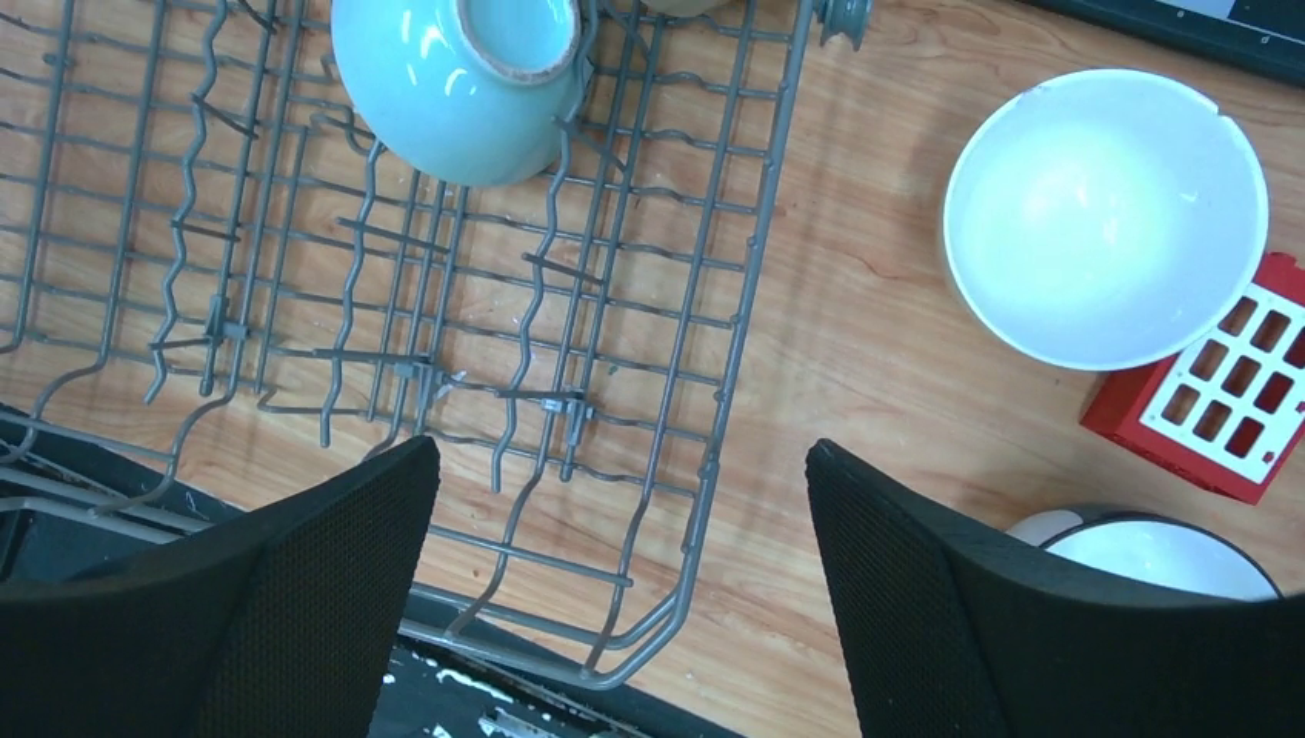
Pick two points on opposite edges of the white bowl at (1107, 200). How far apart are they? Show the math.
Actual size: about 11.6 cm
Opposite edges: (1104, 69), (1104, 369)
Size in the image = 369 - 69 = 300 px
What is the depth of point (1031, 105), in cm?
26.3
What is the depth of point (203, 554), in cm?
8.1
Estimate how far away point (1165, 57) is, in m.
0.306
